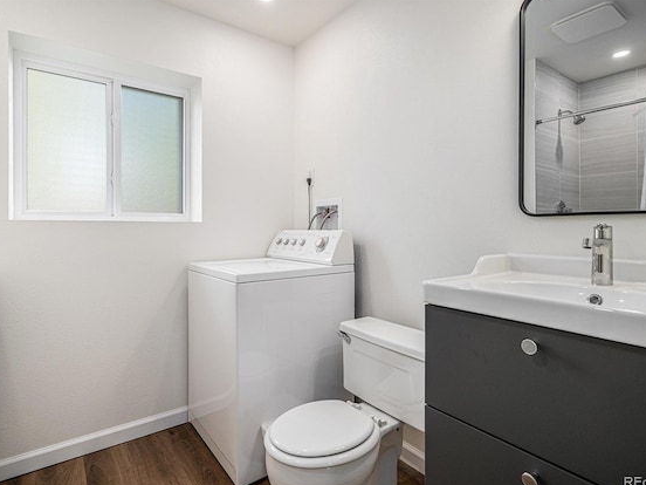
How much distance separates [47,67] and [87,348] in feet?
4.80

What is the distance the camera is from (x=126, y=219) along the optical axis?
212 centimetres

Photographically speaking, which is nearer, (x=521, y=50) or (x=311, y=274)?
(x=521, y=50)

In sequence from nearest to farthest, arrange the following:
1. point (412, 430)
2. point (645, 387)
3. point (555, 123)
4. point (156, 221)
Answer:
point (645, 387) → point (555, 123) → point (412, 430) → point (156, 221)

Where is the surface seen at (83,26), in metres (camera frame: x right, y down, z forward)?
(-1.19, -1.08, 1.86)

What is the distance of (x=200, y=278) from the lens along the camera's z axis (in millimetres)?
1980

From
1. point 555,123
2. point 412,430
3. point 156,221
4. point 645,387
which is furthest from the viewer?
point 156,221

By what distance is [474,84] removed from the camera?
152 centimetres

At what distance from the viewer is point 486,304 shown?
0.97 metres

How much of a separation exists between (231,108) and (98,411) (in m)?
1.85

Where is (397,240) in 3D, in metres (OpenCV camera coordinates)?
(0.37, -0.01, 1.85)

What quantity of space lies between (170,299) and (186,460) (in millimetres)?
829

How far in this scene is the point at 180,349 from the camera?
2170mm

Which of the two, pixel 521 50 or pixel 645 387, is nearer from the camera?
pixel 645 387

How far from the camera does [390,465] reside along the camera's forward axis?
1.55 m

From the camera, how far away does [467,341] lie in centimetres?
102

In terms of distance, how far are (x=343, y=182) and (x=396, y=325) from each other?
881 millimetres

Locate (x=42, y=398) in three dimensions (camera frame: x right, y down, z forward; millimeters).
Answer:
(-1337, 745, 1782)

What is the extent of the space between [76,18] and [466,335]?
2263 millimetres

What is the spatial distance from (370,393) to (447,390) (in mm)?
581

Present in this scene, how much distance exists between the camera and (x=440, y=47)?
5.41ft

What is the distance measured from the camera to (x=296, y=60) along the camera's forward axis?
258cm

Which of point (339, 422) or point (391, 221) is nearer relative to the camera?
point (339, 422)
